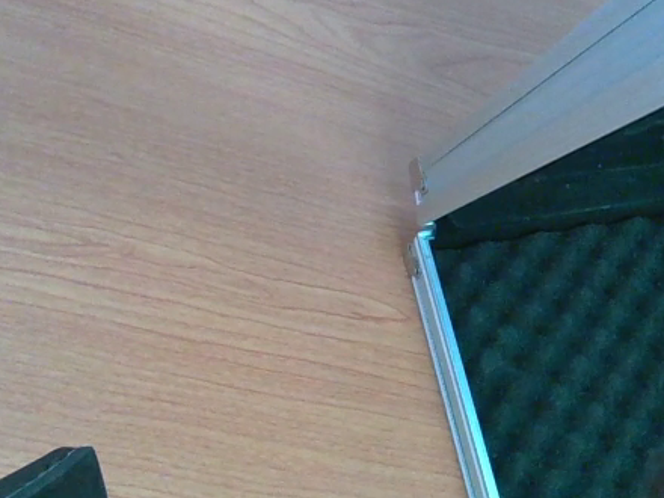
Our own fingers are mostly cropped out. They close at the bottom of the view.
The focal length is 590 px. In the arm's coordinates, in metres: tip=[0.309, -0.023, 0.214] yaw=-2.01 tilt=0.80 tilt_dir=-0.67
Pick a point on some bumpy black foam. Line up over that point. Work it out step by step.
Bumpy black foam: at (590, 367)
Spot straight below the gripper: (273, 480)
Gap right in the image ≈ 0.164 m
Gap up in the image ≈ 0.058 m
Image right, in the arm's axes = (cos(yaw), sin(yaw)) = (cos(-2.01), sin(-2.01)) = (-0.425, -0.905)
Image up, in the arm's axes = (-sin(yaw), cos(yaw)) = (0.905, -0.425)
Move = gap right × image right + gap up × image up = 0.164 × (-0.425, -0.905) + 0.058 × (0.905, -0.425) = (-0.017, -0.173) m
New position = tip + move = (0.309, -0.023) + (-0.017, -0.173) = (0.292, -0.196) m
Length of the move = √((-0.017)² + (-0.173)²) = 0.174 m
Lined up before moving (within 0.02 m)? 0.174 ≥ 0.02, so no
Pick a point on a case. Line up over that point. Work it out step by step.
Case: at (596, 302)
Spot straight below the gripper: (273, 480)
Gap right in the image ≈ 0.172 m
Gap up in the image ≈ 0.094 m
Image right, in the arm's axes = (cos(yaw), sin(yaw)) = (cos(-2.01), sin(-2.01)) = (-0.425, -0.905)
Image up, in the arm's axes = (-sin(yaw), cos(yaw)) = (0.905, -0.425)
Move = gap right × image right + gap up × image up = 0.172 × (-0.425, -0.905) + 0.094 × (0.905, -0.425) = (0.012, -0.196) m
New position = tip + move = (0.309, -0.023) + (0.012, -0.196) = (0.321, -0.219) m
Length of the move = √(0.012² + (-0.196)²) = 0.196 m
Lined up before moving (within 0.02 m)? 0.196 ≥ 0.02, so no
